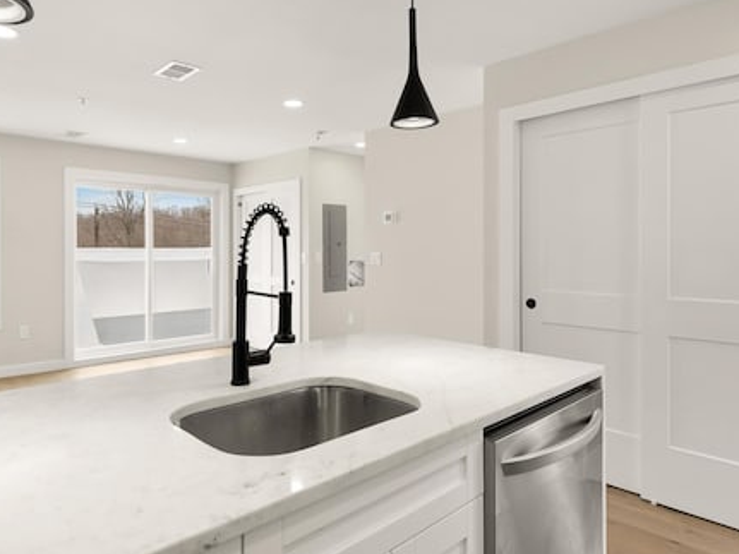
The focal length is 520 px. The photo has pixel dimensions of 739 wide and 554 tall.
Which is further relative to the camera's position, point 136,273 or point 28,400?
point 136,273

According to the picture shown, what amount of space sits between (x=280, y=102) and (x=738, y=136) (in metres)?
2.93

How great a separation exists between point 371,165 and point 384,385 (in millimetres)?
3826

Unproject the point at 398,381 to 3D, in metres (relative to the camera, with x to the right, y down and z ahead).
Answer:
(0.08, 0.29, 1.48)

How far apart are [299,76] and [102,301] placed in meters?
3.78

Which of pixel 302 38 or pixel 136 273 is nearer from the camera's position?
pixel 302 38

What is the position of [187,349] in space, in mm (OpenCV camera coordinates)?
(-2254, 886, 6331)

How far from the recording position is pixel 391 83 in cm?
362

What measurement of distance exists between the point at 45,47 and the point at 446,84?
8.33 ft

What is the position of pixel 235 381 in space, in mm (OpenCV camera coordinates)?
(-364, 282, 1397)

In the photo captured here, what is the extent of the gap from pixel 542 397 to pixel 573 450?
17 centimetres

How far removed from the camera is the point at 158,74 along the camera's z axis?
332cm

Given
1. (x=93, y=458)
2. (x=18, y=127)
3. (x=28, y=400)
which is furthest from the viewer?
(x=18, y=127)

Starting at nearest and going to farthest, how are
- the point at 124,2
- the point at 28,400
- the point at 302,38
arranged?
the point at 28,400 < the point at 124,2 < the point at 302,38

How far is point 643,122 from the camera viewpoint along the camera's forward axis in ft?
8.94

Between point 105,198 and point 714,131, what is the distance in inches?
221

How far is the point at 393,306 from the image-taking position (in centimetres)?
493

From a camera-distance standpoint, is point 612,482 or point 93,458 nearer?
point 93,458

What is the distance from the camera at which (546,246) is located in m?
3.14

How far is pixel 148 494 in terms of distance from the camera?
0.78 metres

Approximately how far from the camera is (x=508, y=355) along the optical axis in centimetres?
183

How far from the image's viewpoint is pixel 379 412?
1457mm

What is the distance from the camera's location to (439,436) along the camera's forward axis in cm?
108
